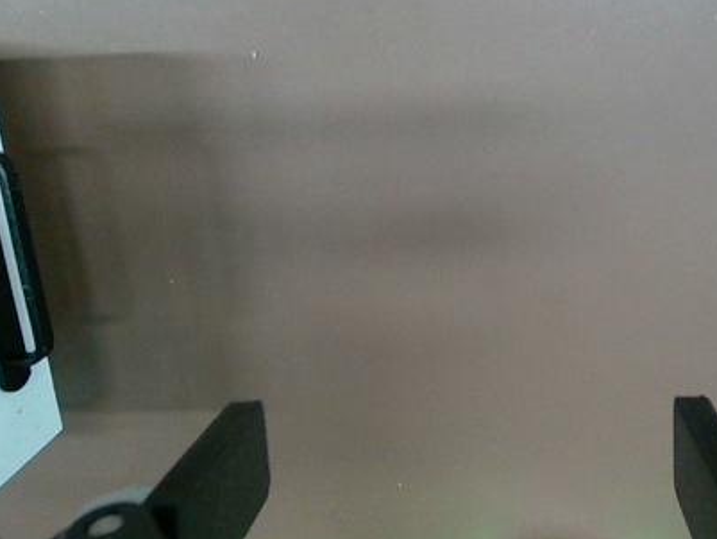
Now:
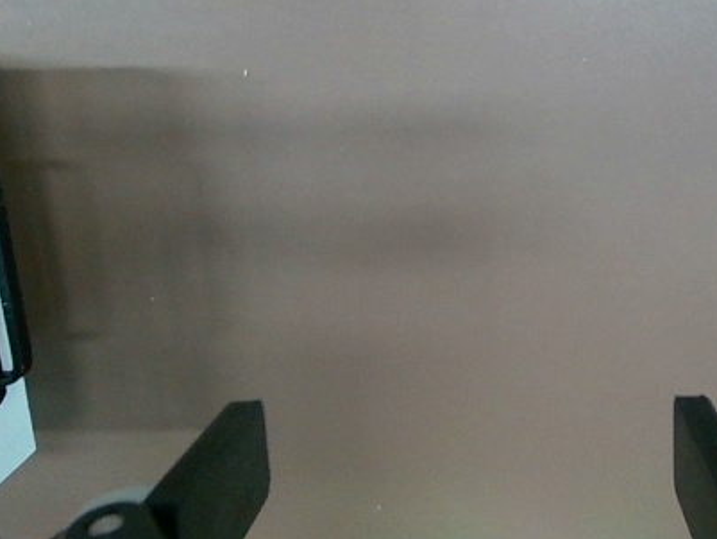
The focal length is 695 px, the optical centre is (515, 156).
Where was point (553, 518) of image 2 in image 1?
[572, 494]
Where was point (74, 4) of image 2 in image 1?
out of view
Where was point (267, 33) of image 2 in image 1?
[274, 14]
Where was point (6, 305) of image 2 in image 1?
[26, 287]
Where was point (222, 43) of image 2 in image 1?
[230, 26]
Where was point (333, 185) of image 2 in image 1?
[344, 165]
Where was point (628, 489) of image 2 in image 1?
[647, 465]
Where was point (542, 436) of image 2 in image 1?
[559, 412]
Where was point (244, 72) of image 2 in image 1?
[252, 54]
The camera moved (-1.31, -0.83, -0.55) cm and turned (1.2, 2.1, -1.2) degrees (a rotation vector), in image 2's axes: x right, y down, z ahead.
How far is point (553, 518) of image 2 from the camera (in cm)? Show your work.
In image 1: (572, 494)
Lens distortion: small
With the camera's turn undone = (572, 494) rotated by (-1.2, -2.1, 1.2) degrees = (540, 512)
Disparity in x = 540 - 553 = -13 px
Pixels from centre = 540 - 515 = 25 px
Depth = (focal length * move right - pixels from centre * move ahead) / disparity = (695 * (-1.31) - 25 * (-0.55)) / (-13) = (-910.45 - (-13.75)) / (-13) = -896.7 / (-13) = 69.0 cm
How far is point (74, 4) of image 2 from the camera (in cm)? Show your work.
In image 1: out of view, so can't triangulate
Depth by eye: about 60.5 cm
